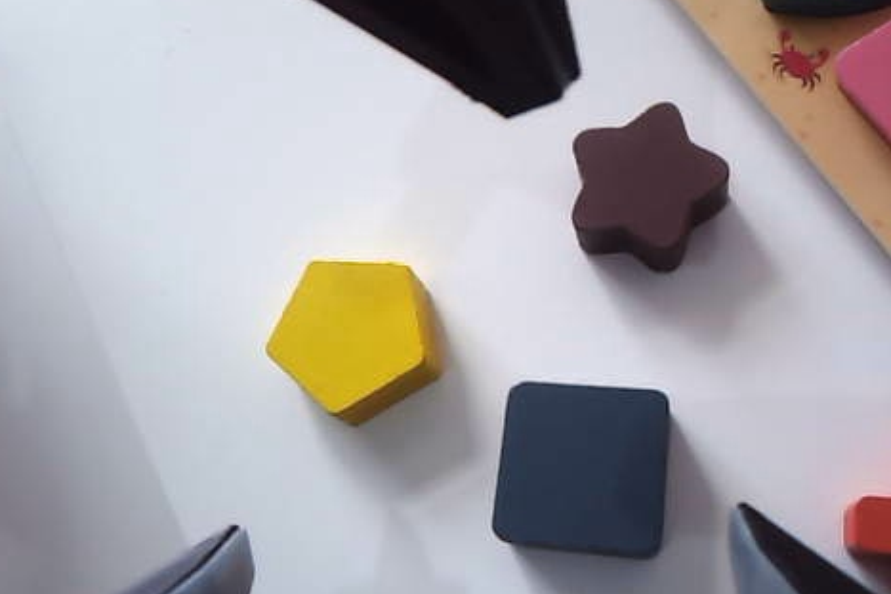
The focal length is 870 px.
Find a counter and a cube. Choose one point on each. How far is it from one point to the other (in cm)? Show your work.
Counter: pixel (145, 159), depth: about 22.0 cm
Cube: pixel (582, 465), depth: about 16.9 cm
Gap across the image: about 13.0 cm
Depth gap = 22.0 - 16.9 = 5.1 cm
Distance = sqrt(gap across the image^2 + depth gap^2) = sqrt(13.0^2 + 5.1^2) = 14.0 cm
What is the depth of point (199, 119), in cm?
22.0
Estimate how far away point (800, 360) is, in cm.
18.1
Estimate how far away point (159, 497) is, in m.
0.200
